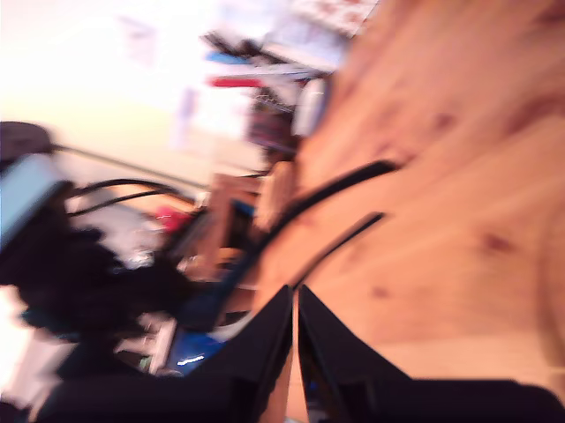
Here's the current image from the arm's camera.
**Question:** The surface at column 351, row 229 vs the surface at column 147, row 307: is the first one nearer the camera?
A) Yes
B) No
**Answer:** B

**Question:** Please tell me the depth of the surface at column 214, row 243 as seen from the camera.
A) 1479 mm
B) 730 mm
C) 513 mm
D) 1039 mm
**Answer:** D

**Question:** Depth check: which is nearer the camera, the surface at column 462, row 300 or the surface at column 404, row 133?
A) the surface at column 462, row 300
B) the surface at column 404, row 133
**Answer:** A

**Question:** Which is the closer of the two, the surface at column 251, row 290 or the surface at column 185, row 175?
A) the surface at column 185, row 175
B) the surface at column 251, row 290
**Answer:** B

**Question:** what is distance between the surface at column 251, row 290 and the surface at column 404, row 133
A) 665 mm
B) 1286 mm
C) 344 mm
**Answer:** A

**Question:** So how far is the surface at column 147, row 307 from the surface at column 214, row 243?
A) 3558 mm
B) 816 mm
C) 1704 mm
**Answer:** B

